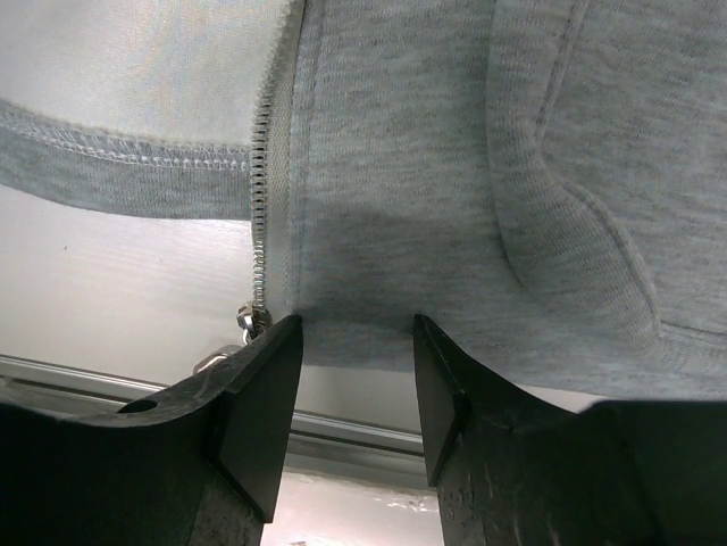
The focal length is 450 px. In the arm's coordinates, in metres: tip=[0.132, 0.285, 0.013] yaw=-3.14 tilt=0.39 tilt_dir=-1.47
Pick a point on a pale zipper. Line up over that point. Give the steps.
Pale zipper: at (276, 91)
Going straight down, the gripper lands at: (356, 326)
Error right in the picture ≈ -0.019 m
Error up in the picture ≈ 0.074 m
Picture right, in the arm's axes = (cos(yaw), sin(yaw)) = (cos(-3.14), sin(-3.14)) = (-1.000, -0.002)
Picture up, in the arm's axes = (-sin(yaw), cos(yaw)) = (0.002, -1.000)
Move = error right × picture right + error up × picture up = -0.019 × (-1.000, -0.002) + 0.074 × (0.002, -1.000) = (0.019, -0.074) m
Goal = tip + move = (0.132, 0.285) + (0.019, -0.074) = (0.151, 0.211) m
Distance to move = √(0.019² + (-0.074)²) = 0.076 m
Lined up before the move (within 0.02 m)? 0.076 ≥ 0.02, so no
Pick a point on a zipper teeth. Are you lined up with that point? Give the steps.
Zipper teeth: at (276, 59)
Going straight down, the gripper lands at: (356, 326)
Error right in the picture ≈ -0.019 m
Error up in the picture ≈ 0.081 m
Picture right, in the arm's axes = (cos(yaw), sin(yaw)) = (cos(-3.14), sin(-3.14)) = (-1.000, -0.002)
Picture up, in the arm's axes = (-sin(yaw), cos(yaw)) = (0.002, -1.000)
Move = error right × picture right + error up × picture up = -0.019 × (-1.000, -0.002) + 0.081 × (0.002, -1.000) = (0.019, -0.081) m
Goal = tip + move = (0.132, 0.285) + (0.019, -0.081) = (0.151, 0.204) m
Distance to move = √(0.019² + (-0.081)²) = 0.083 m
Lined up (within 0.02 m)? 0.083 ≥ 0.02, so no
